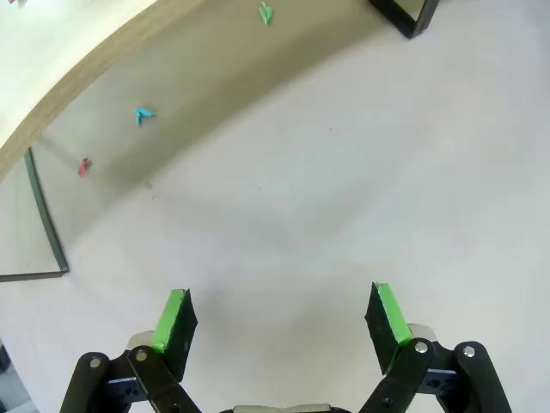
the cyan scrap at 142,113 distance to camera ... 26.1 cm
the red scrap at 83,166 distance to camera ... 26.6 cm
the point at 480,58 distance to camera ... 22.6 cm
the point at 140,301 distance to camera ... 24.7 cm
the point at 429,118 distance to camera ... 22.9 cm
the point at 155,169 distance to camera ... 25.4 cm
